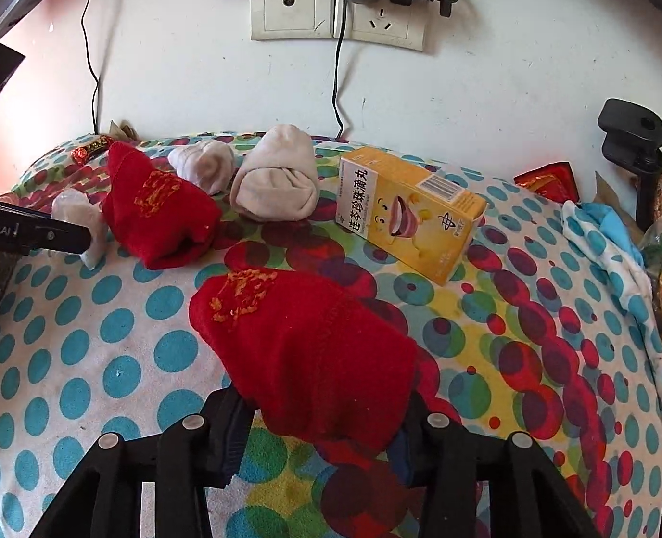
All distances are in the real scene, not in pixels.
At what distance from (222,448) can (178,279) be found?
121 millimetres

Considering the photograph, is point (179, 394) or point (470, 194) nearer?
point (179, 394)

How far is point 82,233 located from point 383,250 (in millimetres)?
198

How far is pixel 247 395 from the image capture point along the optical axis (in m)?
0.085

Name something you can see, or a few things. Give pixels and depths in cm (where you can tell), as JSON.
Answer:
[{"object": "yellow medicine box", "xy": [406, 209], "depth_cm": 15.7}, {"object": "bag", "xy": [72, 209], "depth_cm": 14.1}, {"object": "black clamp stand", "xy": [632, 132]}, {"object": "red sock", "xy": [305, 339], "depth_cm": 8.4}]

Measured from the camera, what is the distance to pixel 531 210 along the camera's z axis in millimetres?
246

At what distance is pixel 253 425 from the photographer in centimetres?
10.8

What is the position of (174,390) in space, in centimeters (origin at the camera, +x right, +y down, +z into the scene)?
(-7.1, 5.5, 11.4)

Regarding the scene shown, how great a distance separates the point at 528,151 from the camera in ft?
0.830

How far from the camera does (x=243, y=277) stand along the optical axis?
11.2 centimetres

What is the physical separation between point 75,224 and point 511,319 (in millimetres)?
279

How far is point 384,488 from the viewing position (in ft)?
0.302

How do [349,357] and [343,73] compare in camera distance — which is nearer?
[349,357]

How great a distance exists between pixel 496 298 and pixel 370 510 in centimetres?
13.9

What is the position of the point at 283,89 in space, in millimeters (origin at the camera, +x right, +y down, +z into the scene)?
(-47, -192, 271)

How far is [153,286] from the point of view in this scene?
155 mm

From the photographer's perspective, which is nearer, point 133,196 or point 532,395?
point 532,395

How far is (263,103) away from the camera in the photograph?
11.22 inches
